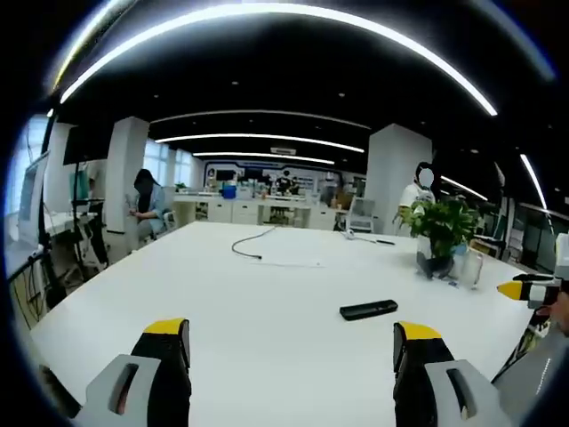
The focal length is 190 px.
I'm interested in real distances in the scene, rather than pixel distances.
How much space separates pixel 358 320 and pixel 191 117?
14.526 ft

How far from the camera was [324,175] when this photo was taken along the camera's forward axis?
4275 mm

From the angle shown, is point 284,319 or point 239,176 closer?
point 284,319

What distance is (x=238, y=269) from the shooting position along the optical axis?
0.53 metres

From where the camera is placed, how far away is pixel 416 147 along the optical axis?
254.3 cm

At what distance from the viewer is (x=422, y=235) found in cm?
65.8

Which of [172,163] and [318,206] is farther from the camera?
[172,163]

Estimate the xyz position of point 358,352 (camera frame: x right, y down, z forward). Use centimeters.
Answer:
(10.6, 20.5, 24.9)

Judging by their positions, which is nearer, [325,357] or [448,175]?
[325,357]

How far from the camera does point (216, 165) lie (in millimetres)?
4277

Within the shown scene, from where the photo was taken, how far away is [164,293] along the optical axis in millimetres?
336

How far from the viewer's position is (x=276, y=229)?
1.07 metres

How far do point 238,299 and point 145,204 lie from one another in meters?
1.97

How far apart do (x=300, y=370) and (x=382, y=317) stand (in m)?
0.23

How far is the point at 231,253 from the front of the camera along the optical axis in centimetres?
63.5

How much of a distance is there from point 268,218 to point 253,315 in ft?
10.70

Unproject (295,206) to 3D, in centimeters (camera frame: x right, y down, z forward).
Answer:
(1.6, -31.3, 272.8)

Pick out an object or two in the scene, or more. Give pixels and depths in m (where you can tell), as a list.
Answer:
- white table (266,294): 0.415 m
- thin cable (235,244)
- black remote control (368,310): 0.360 m
